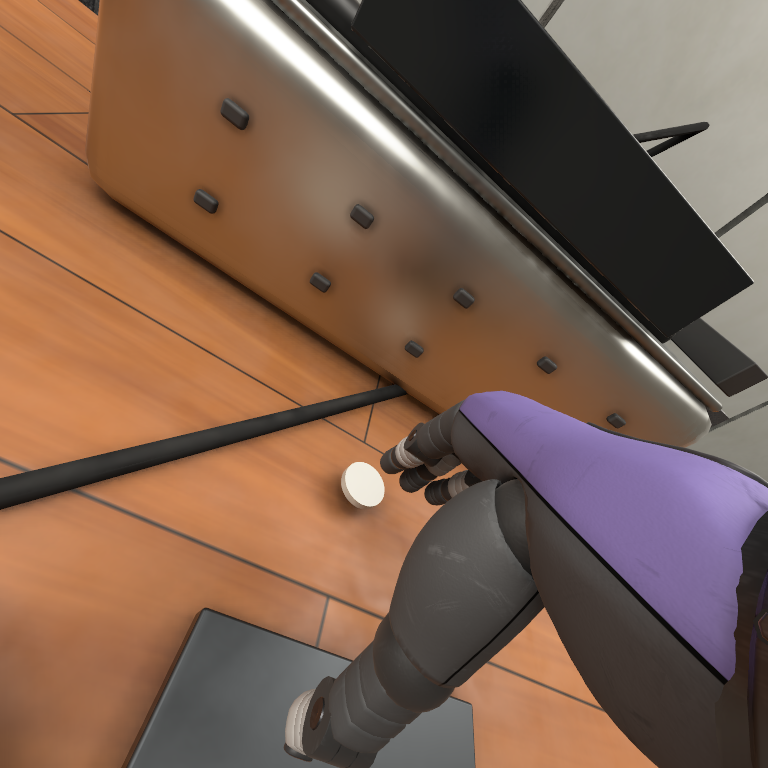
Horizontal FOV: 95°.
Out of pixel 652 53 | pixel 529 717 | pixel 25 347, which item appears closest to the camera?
pixel 25 347

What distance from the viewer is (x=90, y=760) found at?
0.13 metres

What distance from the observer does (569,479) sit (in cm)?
6.5

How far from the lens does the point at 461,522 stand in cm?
7.8

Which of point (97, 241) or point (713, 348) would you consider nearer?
point (97, 241)

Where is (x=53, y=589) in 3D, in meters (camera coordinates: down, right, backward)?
(0.091, -0.146, -0.153)

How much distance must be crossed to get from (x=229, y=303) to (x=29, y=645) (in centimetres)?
26.0

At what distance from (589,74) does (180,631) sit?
1.60 m

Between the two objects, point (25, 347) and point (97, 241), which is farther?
point (97, 241)

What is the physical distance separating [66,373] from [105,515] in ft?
0.30

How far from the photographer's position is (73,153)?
1.060 ft

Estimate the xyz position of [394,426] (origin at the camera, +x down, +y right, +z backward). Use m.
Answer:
(0.044, 0.011, -0.362)

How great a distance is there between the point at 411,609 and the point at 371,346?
291 millimetres

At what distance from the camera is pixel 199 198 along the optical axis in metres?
0.28

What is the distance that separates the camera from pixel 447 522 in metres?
0.08

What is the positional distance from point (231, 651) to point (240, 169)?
315 mm

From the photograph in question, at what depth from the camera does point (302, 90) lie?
0.24m

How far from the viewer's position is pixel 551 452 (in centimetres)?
7.4

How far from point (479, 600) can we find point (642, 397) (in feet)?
1.22

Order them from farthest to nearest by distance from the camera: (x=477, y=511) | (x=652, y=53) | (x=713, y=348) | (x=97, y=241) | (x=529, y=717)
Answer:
(x=652, y=53)
(x=713, y=348)
(x=97, y=241)
(x=529, y=717)
(x=477, y=511)

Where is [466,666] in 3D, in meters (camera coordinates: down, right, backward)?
(0.062, 0.018, -0.077)

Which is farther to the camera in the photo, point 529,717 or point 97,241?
point 97,241

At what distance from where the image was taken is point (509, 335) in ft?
1.08
